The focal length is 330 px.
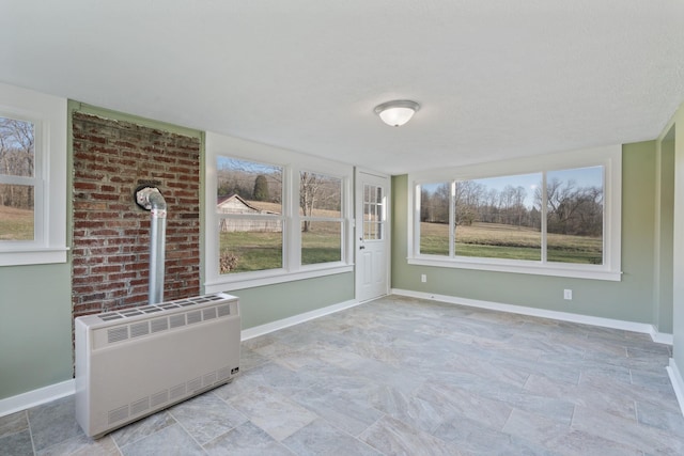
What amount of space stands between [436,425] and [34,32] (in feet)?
10.4

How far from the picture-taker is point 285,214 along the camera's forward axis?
423cm

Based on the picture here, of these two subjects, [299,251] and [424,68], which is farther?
[299,251]

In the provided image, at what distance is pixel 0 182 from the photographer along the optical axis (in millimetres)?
2277

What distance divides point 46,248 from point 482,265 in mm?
5073

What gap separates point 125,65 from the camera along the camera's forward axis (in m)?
2.02

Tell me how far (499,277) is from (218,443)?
14.1 ft

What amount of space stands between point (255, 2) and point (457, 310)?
15.1 feet

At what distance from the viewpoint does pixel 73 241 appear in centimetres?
255

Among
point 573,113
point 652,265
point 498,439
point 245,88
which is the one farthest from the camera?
point 652,265

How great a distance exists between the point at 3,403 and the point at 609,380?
4.52m

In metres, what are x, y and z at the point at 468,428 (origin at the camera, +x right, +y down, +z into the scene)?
(0.80, 1.28, 2.07)

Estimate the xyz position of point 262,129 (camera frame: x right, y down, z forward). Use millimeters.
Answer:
(-811, -1001, 3326)

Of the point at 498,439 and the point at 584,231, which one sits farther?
the point at 584,231

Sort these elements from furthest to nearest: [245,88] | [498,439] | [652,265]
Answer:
[652,265] > [245,88] > [498,439]

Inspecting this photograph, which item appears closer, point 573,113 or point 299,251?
point 573,113

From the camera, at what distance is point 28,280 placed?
2.36 metres

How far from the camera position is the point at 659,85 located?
2.26m

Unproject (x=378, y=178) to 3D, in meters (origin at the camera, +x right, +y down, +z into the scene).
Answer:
(0.65, -0.87, 5.78)

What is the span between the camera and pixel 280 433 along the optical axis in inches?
80.0

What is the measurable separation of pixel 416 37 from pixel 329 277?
3591 millimetres

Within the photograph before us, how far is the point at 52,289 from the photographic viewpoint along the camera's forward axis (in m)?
2.46

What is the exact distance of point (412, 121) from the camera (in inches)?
119
